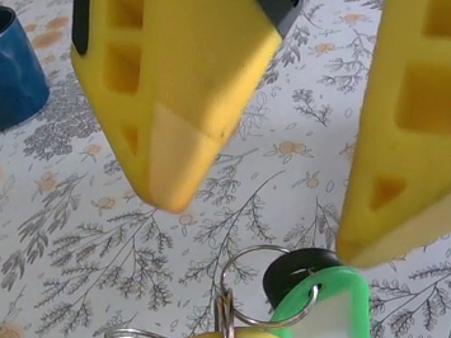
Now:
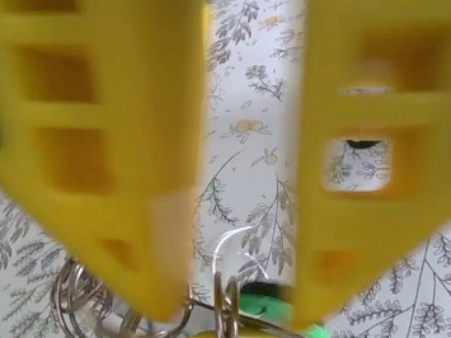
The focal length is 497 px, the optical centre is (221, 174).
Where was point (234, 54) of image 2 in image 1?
[282, 75]
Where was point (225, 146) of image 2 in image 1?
[267, 165]
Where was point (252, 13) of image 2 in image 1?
[302, 37]
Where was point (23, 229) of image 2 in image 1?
[61, 221]
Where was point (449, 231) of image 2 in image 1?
out of view
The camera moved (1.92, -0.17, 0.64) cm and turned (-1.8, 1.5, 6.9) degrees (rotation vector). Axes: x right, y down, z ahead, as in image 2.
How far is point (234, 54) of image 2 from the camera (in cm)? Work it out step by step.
Same point in image 1: (282, 75)
Lens distortion: small
Corrected for the turn = (282, 75) rotated by (1.8, -1.5, -6.9) degrees = (256, 53)
Disparity in x = 256 - 234 = 22 px
Pixels from centre = 256 - 221 = 35 px
Depth = (focal length · move right - pixels from centre · move ahead) / disparity = (497 · 1.92 - 35 · 0.64) / 22 = (954.24 - 22.4) / 22 = 931.84 / 22 = 42.4 cm
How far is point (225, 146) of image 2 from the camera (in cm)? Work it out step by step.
Same point in image 1: (267, 165)
Lens distortion: small
Corrected for the turn = (267, 165) rotated by (1.8, -1.5, -6.9) degrees = (252, 145)
Disparity in x = 252 - 225 = 27 px
Pixels from centre = 252 - 221 = 31 px
Depth = (focal length · move right - pixels from centre · move ahead) / disparity = (497 · 1.92 - 31 · 0.64) / 27 = (954.24 - 19.84) / 27 = 934.4 / 27 = 34.6 cm
